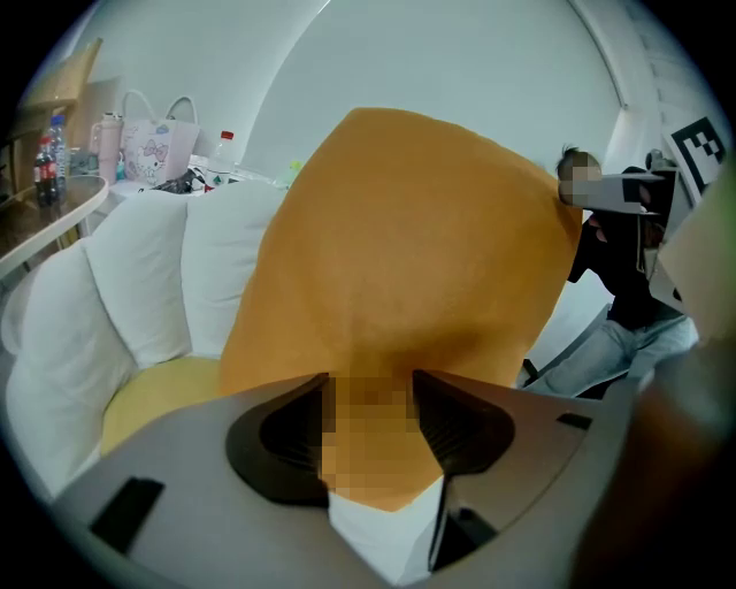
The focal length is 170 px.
1. Please tell me whether the orange cushion located at (x=403, y=253) or the spot at pixel (x=220, y=247) is farther from the camera.
the spot at pixel (x=220, y=247)
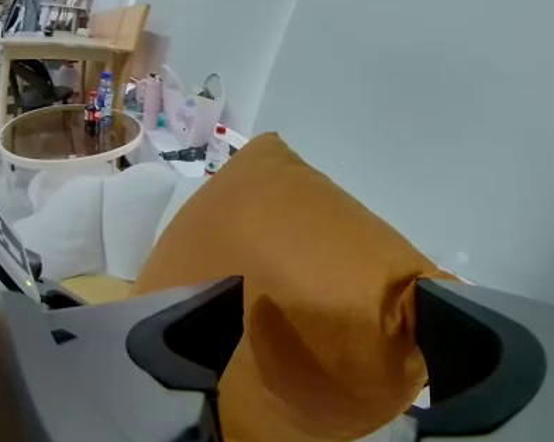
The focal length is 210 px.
2. Please tell me whether the spot at pixel (x=447, y=57) or the spot at pixel (x=320, y=125) is farther from the camera.
the spot at pixel (x=320, y=125)
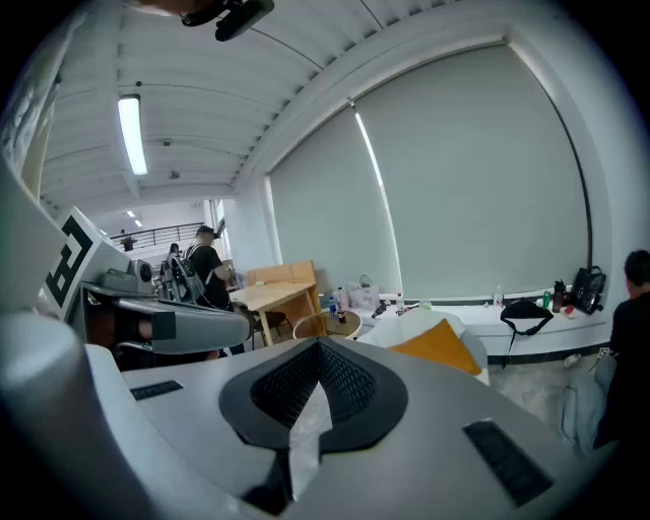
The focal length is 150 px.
3. Please tell me whether the person standing located at (x=209, y=268) or the spot at pixel (x=443, y=168) is farther from the camera.
the person standing located at (x=209, y=268)
